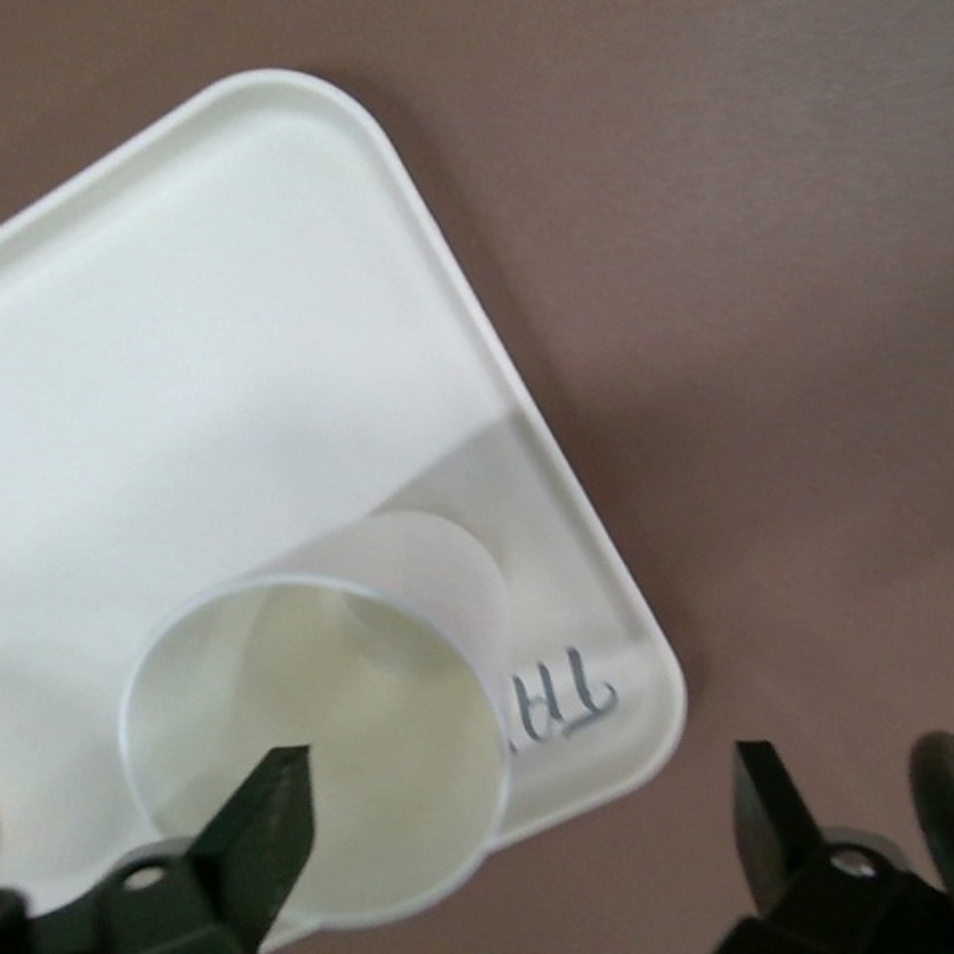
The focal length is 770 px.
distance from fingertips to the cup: 8.8 cm
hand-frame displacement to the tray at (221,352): 8.7 cm left, 8.9 cm up, 6.2 cm forward
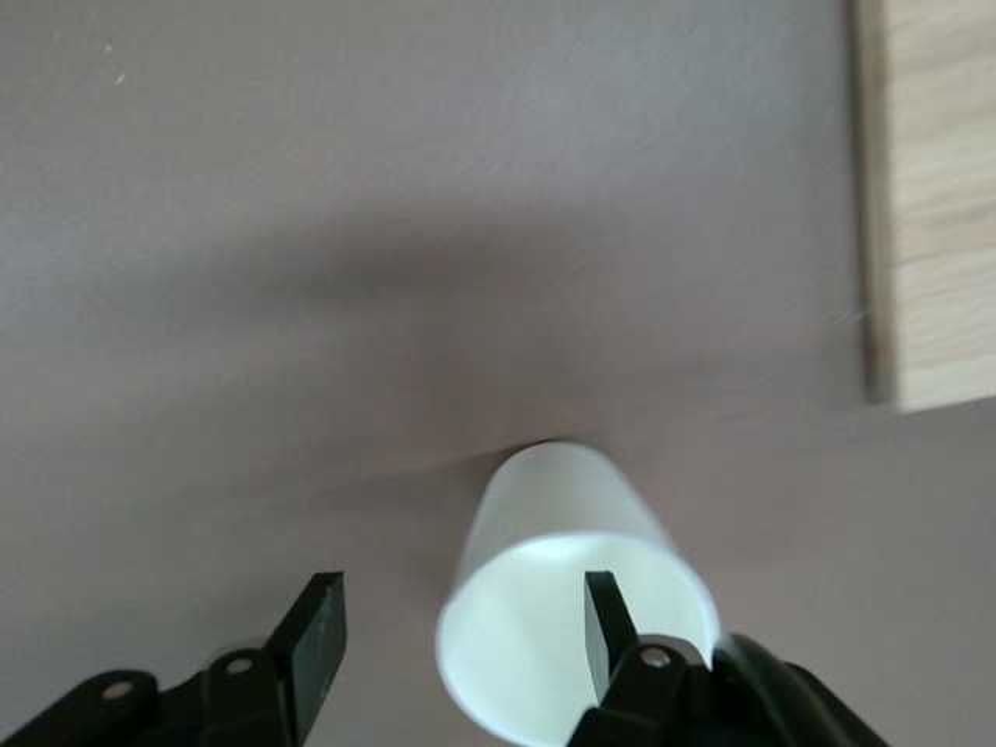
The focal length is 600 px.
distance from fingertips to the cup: 3.4 cm
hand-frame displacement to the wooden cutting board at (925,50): 13.8 cm right, 15.5 cm up, 3.2 cm forward
